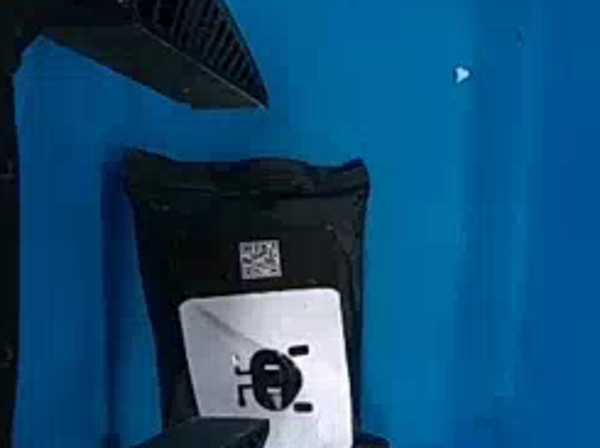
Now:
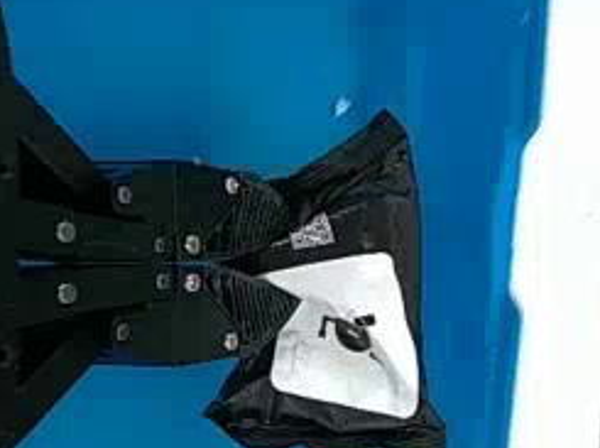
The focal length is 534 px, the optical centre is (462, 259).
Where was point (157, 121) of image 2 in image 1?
[284, 92]
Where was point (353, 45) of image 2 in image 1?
[469, 5]
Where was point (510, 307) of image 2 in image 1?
out of view
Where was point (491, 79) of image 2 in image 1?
out of view
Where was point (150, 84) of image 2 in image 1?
[276, 56]
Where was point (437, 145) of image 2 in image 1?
[560, 104]
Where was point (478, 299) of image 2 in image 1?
out of view
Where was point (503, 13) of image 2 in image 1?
out of view
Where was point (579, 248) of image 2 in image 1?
out of view
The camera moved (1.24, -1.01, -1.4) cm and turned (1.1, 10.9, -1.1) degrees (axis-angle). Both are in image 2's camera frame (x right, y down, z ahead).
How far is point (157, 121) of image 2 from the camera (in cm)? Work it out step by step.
Same point in image 1: (284, 92)
Lens distortion: small
Without the rotation = (284, 92) rotated by (-1.1, -10.9, 1.1) degrees = (167, 85)
Shift in y = 85 - 121 = -36 px
Pixels from centre = 85 - 259 = -174 px
Depth = (focal length · move down - pixels from centre · move ahead) / shift = (534 · (-1.01) - (-174) · (-1.4)) / (-36) = (-539.34 - 243.6) / (-36) = -782.94 / (-36) = 21.7 cm
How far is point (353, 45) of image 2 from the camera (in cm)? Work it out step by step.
Same point in image 1: (469, 5)
Lens distortion: small
Without the rotation = (469, 5) rotated by (-1.1, -10.9, 1.1) degrees = (372, 13)
Shift in y = 13 - 45 = -32 px
Pixels from centre = 13 - 259 = -246 px
Depth = (focal length · move down - pixels from centre · move ahead) / shift = (534 · (-1.01) - (-246) · (-1.4)) / (-32) = (-539.34 - 344.4) / (-32) = -883.74 / (-32) = 27.6 cm
